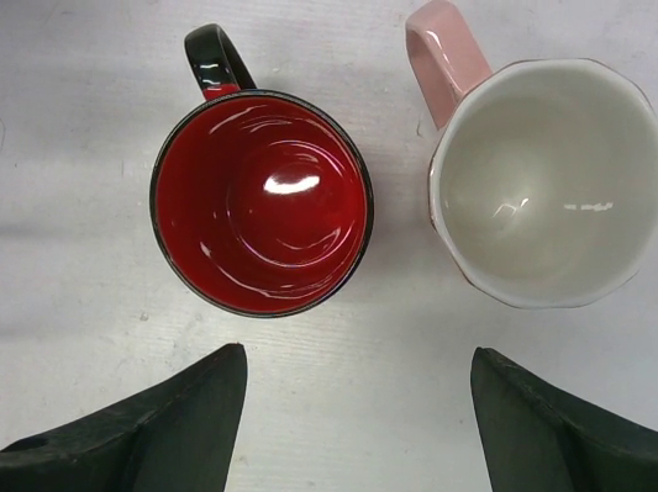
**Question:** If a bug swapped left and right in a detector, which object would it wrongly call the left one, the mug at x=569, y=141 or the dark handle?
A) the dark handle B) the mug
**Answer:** B

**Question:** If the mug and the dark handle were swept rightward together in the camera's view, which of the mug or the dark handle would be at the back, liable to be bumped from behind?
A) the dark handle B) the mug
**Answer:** A

